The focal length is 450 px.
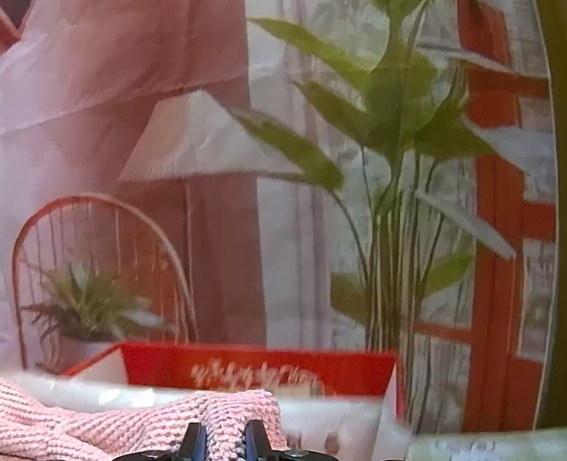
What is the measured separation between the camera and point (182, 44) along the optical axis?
62.0cm

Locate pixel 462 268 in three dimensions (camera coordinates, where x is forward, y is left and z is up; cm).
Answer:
(53.3, -22.2, -3.9)

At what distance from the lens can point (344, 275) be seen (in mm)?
583

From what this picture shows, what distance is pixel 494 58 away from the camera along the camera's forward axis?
1.625ft

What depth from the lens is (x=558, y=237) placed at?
1.611 ft

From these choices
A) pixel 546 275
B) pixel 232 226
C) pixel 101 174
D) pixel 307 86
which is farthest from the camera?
pixel 101 174

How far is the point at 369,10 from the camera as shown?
539mm

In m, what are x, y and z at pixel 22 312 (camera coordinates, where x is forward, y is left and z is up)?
(0.779, 0.510, -0.143)

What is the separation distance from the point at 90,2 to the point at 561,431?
946 mm

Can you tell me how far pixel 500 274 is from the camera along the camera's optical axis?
20.44 inches

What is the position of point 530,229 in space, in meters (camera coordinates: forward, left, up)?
(0.503, -0.303, 0.016)

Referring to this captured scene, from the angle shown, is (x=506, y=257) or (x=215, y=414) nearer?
(x=215, y=414)

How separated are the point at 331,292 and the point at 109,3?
58.1 cm

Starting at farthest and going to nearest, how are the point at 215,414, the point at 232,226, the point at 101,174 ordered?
the point at 101,174 > the point at 232,226 > the point at 215,414

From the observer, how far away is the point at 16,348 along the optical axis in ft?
2.61

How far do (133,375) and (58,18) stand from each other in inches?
25.25

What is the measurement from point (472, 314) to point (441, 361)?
0.07 m

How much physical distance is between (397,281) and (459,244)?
0.302 ft

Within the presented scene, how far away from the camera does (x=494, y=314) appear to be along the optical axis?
0.52 metres

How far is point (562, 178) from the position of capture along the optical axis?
48.8 cm

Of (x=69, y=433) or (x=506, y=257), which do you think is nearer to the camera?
(x=69, y=433)

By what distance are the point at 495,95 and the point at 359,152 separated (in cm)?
19.1
